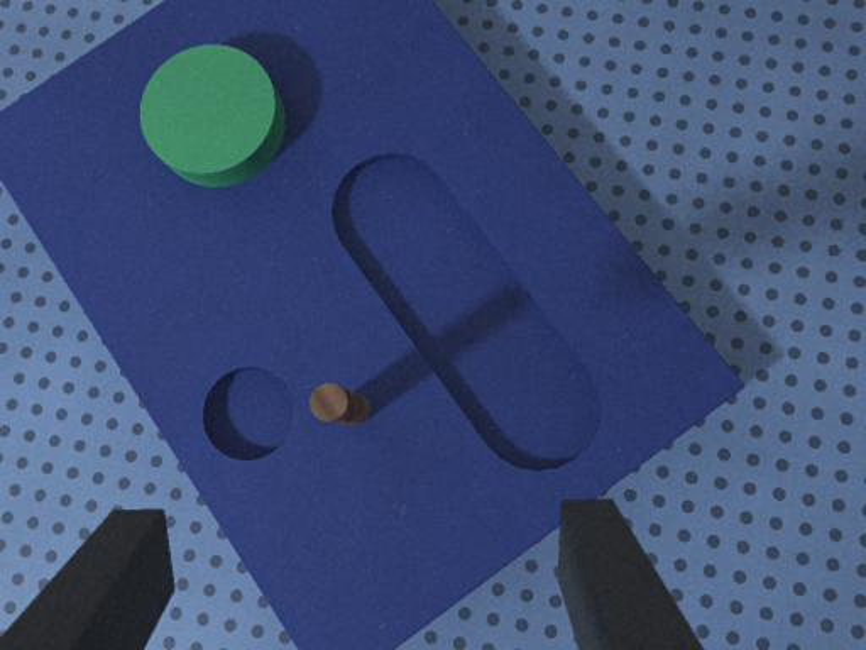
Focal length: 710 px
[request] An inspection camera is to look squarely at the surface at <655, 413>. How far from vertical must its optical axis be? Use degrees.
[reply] 0
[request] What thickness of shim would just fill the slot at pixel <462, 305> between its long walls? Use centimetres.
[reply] 3.6
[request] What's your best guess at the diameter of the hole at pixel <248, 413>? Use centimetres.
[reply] 2.7
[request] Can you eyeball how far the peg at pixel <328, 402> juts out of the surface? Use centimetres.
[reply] 3.7
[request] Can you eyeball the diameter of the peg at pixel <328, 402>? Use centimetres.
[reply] 0.9
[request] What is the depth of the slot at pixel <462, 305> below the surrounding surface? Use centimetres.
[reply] 0.5
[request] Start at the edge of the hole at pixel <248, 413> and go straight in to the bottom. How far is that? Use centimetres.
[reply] 0.6
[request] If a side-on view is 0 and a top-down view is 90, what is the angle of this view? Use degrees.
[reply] 80
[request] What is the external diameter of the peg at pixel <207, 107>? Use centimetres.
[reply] 4.0
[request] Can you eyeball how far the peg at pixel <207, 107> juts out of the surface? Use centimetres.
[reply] 1.2
